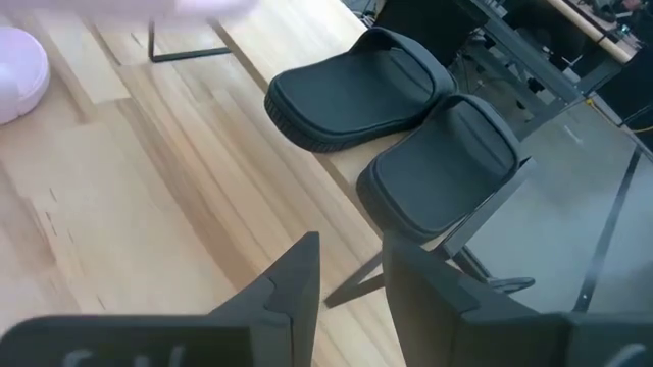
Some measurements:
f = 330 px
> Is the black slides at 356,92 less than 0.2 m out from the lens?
No
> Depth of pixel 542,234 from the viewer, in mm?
Around 2076 mm.
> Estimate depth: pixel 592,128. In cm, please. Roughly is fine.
That's 340 cm.
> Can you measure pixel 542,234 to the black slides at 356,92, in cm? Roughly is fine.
About 229 cm apart.
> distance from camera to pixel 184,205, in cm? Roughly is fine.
It's roughly 35 cm from the lens.
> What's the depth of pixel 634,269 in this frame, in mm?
About 2301 mm from the camera.
